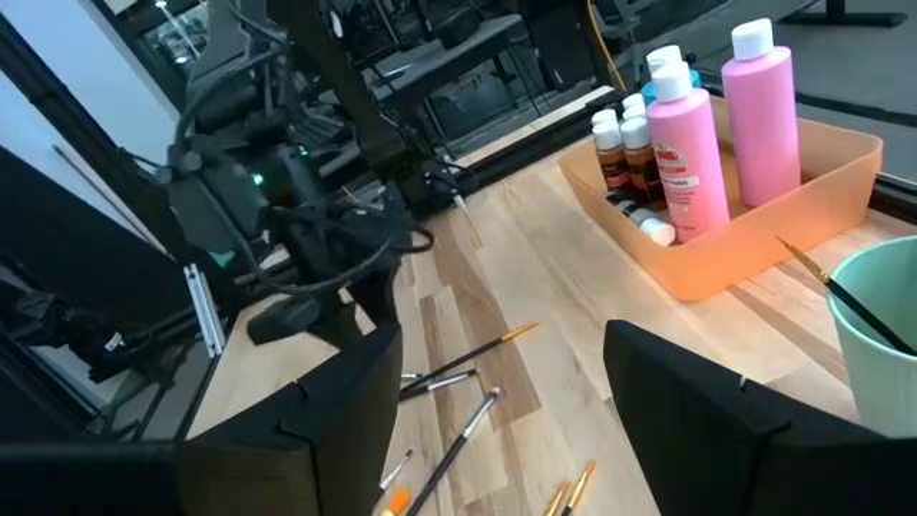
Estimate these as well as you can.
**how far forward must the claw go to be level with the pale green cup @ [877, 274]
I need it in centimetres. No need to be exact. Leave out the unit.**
12

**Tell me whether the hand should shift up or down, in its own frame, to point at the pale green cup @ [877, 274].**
down

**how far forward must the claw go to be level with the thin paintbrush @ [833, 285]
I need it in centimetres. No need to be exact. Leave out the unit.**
10

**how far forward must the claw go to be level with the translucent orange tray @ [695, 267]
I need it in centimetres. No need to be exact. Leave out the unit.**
24

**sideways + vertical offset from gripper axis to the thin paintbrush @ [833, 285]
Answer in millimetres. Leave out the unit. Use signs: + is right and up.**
(+161, -33)

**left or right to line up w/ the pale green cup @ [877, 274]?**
right

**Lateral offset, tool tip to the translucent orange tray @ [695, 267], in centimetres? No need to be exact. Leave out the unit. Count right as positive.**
+17

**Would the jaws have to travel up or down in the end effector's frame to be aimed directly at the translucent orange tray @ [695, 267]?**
down

